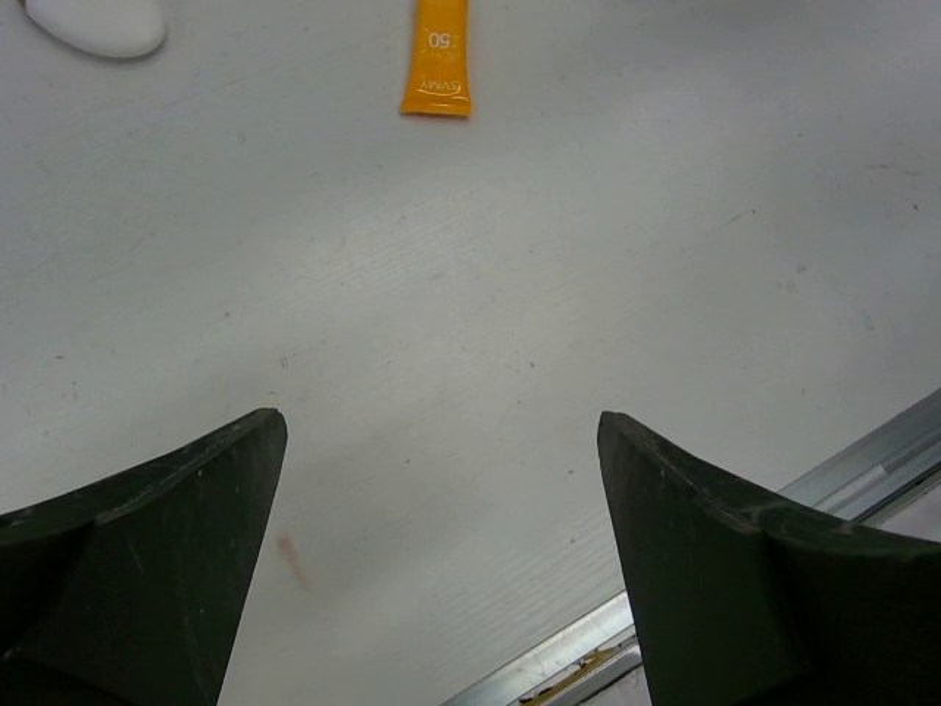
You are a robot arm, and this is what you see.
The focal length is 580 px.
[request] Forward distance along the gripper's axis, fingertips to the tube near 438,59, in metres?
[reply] 0.305
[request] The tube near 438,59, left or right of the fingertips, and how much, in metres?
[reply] left: 0.010
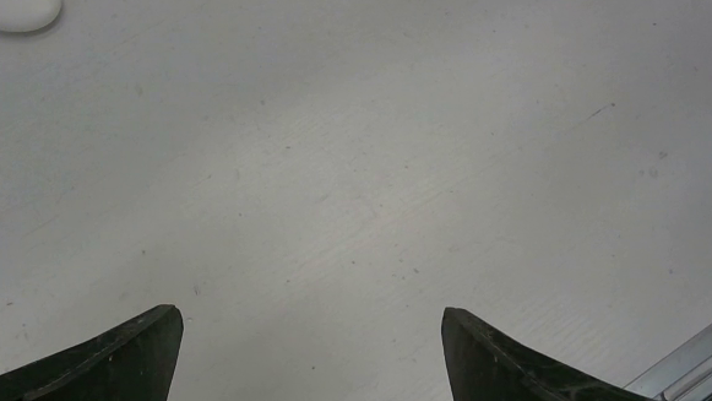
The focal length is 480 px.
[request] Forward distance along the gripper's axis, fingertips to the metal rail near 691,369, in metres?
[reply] 0.060
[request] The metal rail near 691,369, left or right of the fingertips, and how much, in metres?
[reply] right: 0.237
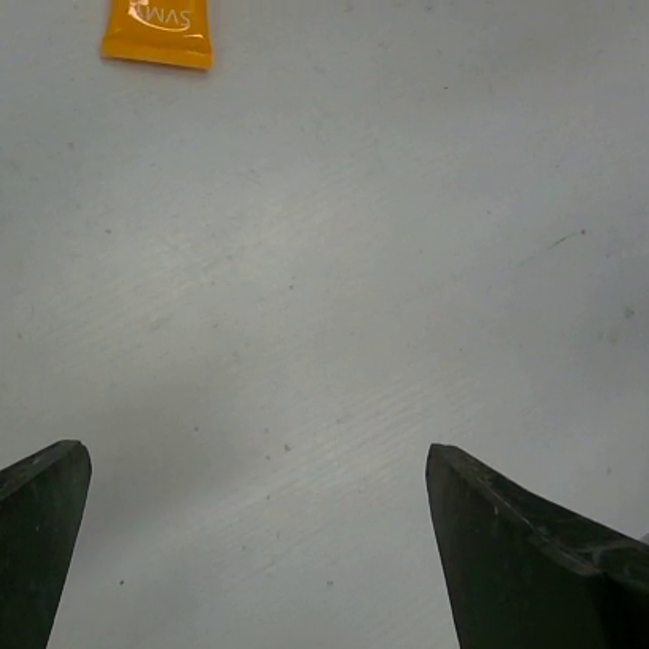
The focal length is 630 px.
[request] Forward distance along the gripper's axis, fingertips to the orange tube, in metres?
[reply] 0.196
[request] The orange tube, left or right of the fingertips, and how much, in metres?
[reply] left: 0.046
